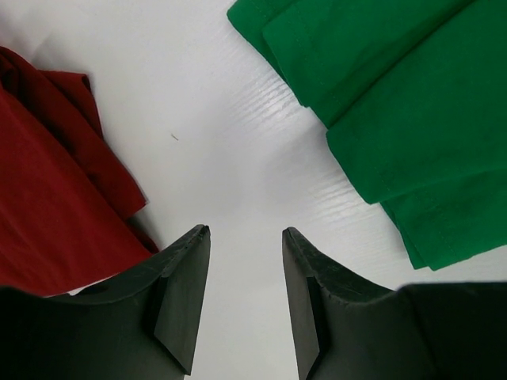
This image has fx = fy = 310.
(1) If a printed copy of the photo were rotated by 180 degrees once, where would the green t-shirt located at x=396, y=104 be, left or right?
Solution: left
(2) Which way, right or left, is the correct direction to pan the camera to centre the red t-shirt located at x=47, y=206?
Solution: left
